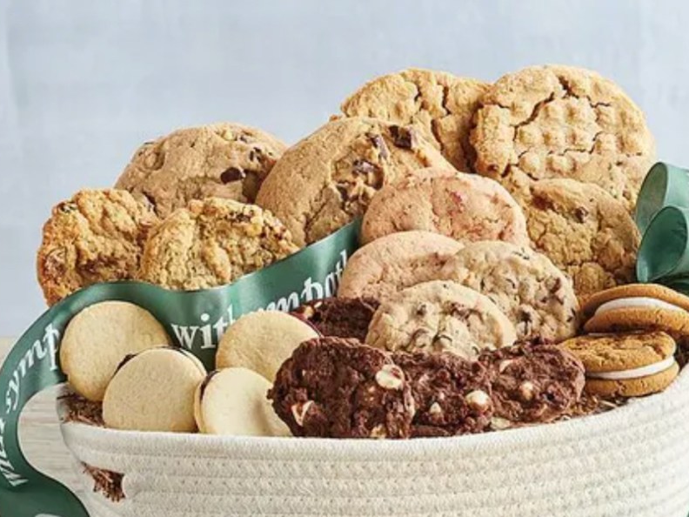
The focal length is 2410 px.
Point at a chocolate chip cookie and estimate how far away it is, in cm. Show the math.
Pixel: (341, 174)
Edge pixels: (268, 208), (424, 133)
Span in the image = sqrt((424 - 268)**2 + (208 - 133)**2) = 173 px
Real span ~ 9.5 cm
Depth = focal length * real span / span in the image = 2410 * 9.5 / 173 = 132.3 cm
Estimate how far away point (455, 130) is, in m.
1.415
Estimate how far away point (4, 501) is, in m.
1.197
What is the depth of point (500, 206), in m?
1.299
